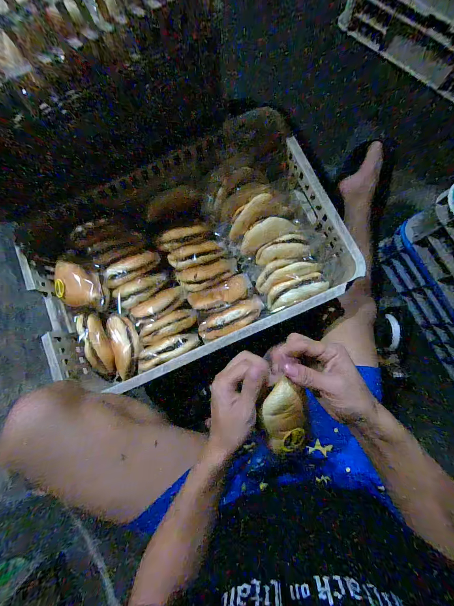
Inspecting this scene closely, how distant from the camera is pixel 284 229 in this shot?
0.534 metres

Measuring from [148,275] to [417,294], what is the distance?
2.230 feet

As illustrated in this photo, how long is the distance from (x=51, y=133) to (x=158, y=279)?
0.320 meters

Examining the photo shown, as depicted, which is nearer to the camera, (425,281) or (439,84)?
(425,281)

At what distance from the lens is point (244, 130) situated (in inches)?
20.01

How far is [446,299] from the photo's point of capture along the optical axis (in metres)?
0.561

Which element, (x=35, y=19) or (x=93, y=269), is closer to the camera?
(x=35, y=19)

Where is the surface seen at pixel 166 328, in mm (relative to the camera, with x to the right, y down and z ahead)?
(-129, 53, 518)

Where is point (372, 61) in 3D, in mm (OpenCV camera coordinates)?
(531, -878, 893)

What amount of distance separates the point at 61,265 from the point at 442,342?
0.936 m

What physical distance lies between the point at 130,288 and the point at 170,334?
138mm

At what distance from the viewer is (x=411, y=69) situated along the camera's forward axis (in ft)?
2.763

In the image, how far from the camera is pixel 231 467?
0.851 feet

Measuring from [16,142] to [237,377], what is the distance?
1.789ft

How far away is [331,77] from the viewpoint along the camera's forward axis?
3.158ft

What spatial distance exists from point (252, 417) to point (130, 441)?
20.9cm

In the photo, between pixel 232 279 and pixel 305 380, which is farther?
pixel 232 279

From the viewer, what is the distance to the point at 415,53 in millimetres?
806

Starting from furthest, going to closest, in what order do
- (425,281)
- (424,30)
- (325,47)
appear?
(325,47) > (424,30) > (425,281)

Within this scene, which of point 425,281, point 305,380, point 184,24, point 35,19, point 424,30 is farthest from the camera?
point 424,30

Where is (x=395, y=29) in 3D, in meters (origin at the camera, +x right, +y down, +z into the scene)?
(0.543, -0.883, 0.791)

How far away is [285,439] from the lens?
28.4 cm

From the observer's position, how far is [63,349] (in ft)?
1.653
